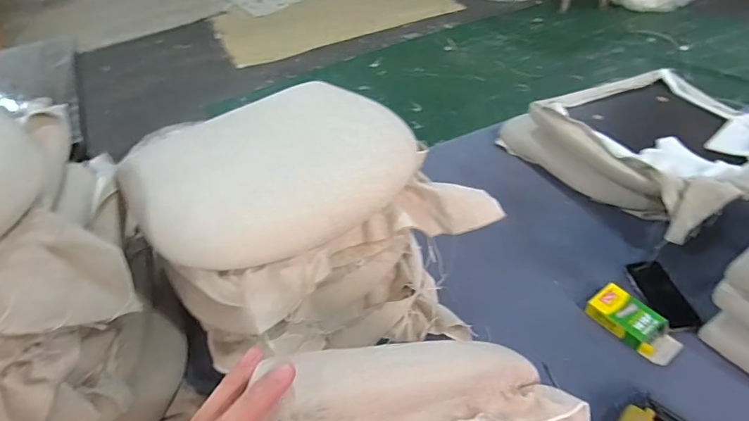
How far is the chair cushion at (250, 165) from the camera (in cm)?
70.8
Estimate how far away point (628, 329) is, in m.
0.814
